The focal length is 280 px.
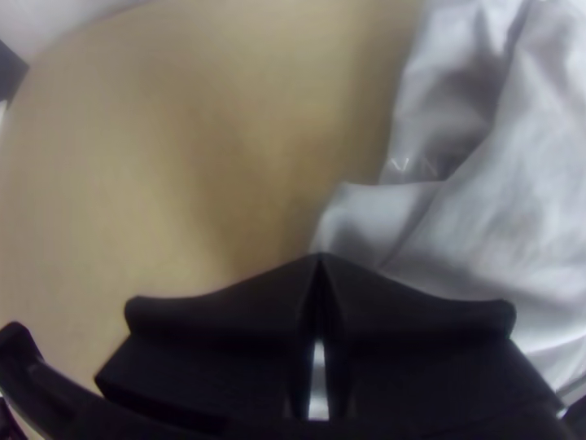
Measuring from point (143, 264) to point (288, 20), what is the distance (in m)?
0.207

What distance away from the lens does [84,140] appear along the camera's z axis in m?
0.208

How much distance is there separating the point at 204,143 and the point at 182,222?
52 millimetres

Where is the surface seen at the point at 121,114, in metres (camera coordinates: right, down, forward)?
(-0.154, -0.086, 0.200)

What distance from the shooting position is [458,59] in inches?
5.22

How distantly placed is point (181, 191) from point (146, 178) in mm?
35

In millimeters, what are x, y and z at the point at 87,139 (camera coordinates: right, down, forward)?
(-200, -68, 207)

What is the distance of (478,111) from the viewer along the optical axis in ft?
0.412

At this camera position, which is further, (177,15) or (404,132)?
(177,15)

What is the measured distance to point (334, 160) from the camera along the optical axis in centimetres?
14.7

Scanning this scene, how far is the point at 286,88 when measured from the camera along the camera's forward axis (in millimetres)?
164

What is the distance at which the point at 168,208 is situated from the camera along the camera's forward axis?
0.544 ft

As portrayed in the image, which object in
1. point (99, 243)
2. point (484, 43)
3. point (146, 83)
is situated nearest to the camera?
point (484, 43)

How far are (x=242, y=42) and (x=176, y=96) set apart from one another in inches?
2.60

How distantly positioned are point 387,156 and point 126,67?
0.266 metres

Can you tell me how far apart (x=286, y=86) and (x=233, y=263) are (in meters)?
0.113

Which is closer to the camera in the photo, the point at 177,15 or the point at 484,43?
the point at 484,43

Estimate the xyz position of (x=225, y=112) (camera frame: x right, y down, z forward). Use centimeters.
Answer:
(-4.6, -6.9, 17.1)

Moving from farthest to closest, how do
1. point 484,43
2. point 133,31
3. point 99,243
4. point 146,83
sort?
point 133,31, point 146,83, point 99,243, point 484,43

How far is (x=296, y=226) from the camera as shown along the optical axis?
5.69 inches

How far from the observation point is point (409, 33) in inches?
5.93

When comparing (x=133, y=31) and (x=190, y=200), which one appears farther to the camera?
(x=133, y=31)

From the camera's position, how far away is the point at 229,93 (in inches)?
6.85
